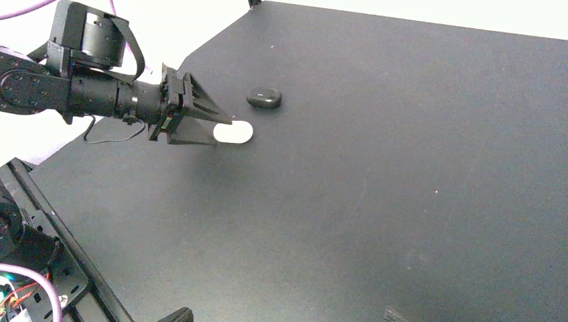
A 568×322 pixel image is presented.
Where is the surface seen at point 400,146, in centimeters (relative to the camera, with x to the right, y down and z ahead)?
(16.7, -2.2, 40.4)

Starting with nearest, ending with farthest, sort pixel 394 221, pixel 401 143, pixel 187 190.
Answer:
pixel 394 221 → pixel 401 143 → pixel 187 190

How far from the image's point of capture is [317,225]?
356mm

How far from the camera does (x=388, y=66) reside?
1.711 feet

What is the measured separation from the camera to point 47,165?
0.55 meters

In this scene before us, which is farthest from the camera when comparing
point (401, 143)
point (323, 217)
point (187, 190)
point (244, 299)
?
point (187, 190)

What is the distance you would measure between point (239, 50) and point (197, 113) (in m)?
0.33

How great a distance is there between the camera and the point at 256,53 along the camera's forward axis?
64.6 centimetres

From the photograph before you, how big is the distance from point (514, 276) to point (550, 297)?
0.093ft

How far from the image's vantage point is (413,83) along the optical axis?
0.48 meters

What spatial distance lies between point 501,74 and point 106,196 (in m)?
0.66

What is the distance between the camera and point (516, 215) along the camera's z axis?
1.032 ft

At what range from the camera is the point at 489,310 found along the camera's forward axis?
0.874 feet

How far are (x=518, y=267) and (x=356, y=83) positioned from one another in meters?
0.35

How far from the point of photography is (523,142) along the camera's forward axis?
1.206ft

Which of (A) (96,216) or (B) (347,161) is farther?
(A) (96,216)

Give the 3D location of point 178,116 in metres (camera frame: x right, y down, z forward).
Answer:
(-0.139, -0.062, 0.393)

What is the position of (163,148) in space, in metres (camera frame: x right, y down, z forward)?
(-0.205, -0.023, 0.506)

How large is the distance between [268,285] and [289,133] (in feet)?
0.77

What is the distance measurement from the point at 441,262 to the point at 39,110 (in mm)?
454

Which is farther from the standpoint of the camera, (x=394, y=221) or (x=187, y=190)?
(x=187, y=190)

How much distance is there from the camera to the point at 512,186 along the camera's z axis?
0.34 metres

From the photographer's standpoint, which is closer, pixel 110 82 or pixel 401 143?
pixel 110 82
